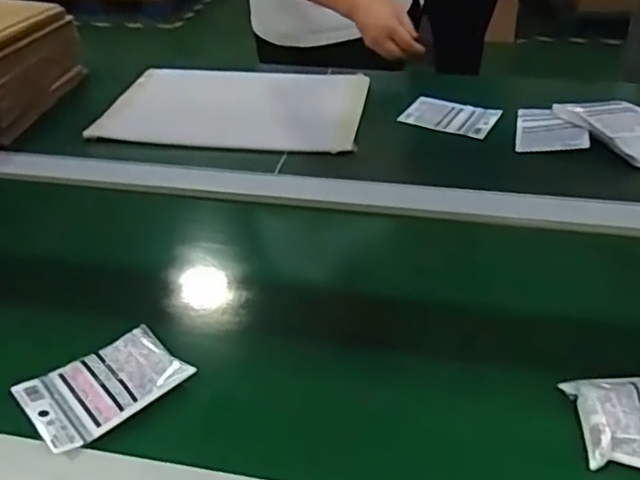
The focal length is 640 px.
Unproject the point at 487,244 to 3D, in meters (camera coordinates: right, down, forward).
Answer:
(0.363, 0.009, 1.389)

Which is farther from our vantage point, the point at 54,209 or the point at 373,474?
the point at 54,209

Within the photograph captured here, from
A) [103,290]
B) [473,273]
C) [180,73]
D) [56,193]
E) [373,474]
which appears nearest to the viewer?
[373,474]

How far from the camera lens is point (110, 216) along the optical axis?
0.986 metres

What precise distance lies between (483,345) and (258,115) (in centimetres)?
54.2

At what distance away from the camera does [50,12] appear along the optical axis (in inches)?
42.42

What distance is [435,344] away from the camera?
86.3 cm

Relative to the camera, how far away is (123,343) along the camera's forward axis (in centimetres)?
60.4

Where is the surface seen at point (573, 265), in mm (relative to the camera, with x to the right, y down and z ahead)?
(525, 52, 1323)

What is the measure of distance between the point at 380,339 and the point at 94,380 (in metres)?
0.411

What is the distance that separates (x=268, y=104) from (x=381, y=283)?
545 mm

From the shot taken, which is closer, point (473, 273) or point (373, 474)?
point (373, 474)

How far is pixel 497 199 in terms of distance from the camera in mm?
943

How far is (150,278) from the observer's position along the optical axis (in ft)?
3.620

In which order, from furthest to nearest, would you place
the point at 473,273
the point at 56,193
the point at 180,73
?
the point at 473,273 > the point at 180,73 > the point at 56,193

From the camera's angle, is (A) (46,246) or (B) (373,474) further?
(A) (46,246)

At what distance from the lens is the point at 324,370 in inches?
33.38

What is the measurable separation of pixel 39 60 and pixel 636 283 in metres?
1.149

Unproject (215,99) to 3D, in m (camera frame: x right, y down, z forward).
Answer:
(-0.182, -0.245, 1.109)

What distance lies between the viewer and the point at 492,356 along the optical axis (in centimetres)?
84.5

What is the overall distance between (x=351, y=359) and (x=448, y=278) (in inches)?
24.45

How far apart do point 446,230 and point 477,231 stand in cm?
6.5

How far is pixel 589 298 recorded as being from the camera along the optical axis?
51.65 inches
